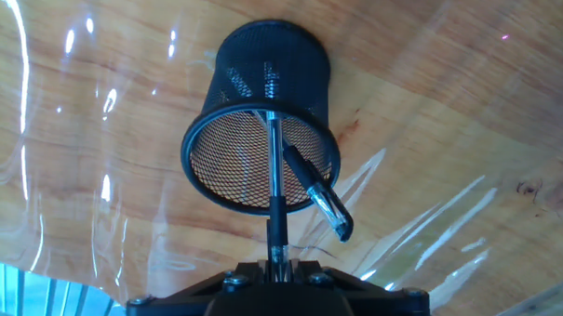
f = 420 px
- Guess how far point [410, 201] is from the lens.
- The camera is 0.390 meters from point [410, 201].
- What's the length of the vector from point [412, 273] to the wooden table at [469, 110]?
- Roughly 0.231 meters in a straight line.
- What's the depth to the wooden table at [469, 110]?
- Maybe 0.315 meters.
- Point [489, 293] is less than 1 meter from camera, true? Yes or no?
- Yes
- I need to know which of point [228, 19] and point [359, 198] is farther from the camera.
- Point [359, 198] is further away.
- Tell me: point [412, 273] or point [52, 4], which is nearer the camera?
- Point [52, 4], it seems.
- Say the depth of point [301, 223].
- I'd say 0.425 meters.
- Quick check: how far is point [359, 198] from point [52, 4]?
- approx 0.288 meters
